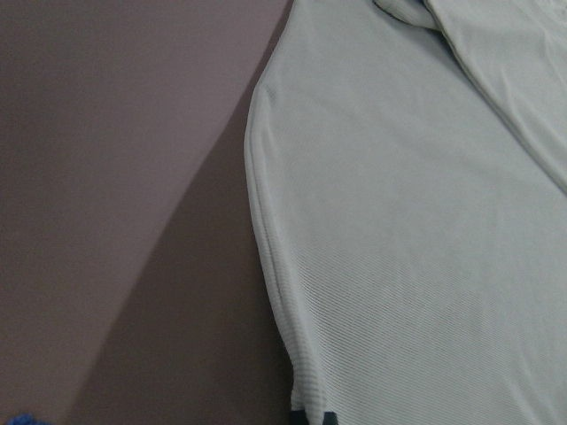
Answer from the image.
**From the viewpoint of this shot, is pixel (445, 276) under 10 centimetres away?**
no

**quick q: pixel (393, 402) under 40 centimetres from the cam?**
yes

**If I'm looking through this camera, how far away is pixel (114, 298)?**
21.0 centimetres

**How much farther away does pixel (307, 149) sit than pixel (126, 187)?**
6.5 centimetres

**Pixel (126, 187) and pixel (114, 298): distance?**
5.9 centimetres

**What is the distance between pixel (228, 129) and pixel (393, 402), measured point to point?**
21.8 centimetres

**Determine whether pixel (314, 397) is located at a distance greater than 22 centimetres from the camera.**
no

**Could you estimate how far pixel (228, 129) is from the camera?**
26.1 centimetres

